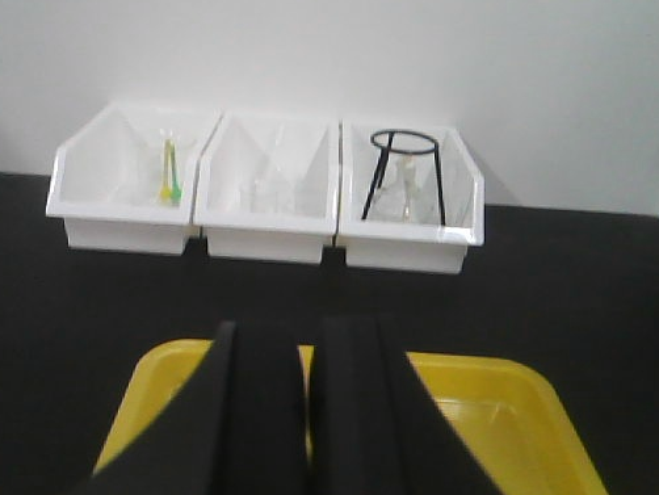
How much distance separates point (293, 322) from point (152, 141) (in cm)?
37.6

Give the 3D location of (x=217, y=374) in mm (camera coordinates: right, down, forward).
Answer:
(-16, 19, 95)

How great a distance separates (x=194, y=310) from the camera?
2.090 ft

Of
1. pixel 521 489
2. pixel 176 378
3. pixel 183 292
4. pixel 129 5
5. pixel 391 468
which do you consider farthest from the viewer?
pixel 129 5

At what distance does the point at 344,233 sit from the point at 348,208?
2.9 cm

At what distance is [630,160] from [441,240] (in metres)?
0.372

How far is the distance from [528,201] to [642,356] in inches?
13.20

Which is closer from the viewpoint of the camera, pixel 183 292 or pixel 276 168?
pixel 183 292

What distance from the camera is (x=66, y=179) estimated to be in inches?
27.13

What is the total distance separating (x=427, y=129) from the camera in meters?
0.867

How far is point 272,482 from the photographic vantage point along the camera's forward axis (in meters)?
0.079

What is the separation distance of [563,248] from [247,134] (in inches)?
17.05

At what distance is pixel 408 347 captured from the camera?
614mm

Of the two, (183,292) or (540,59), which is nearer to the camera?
(183,292)

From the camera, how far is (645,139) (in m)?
0.881

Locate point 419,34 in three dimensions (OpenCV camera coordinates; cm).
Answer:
(11.5, -27.0, 80.9)

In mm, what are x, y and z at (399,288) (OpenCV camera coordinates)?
(77, 44, 707)

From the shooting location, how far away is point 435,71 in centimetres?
83.3

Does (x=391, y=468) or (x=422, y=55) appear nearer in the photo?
(x=391, y=468)

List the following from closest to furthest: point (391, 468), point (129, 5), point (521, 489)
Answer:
point (391, 468)
point (521, 489)
point (129, 5)

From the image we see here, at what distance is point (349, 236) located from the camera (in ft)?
2.287

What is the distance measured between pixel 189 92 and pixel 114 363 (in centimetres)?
41.9

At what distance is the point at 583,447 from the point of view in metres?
0.477
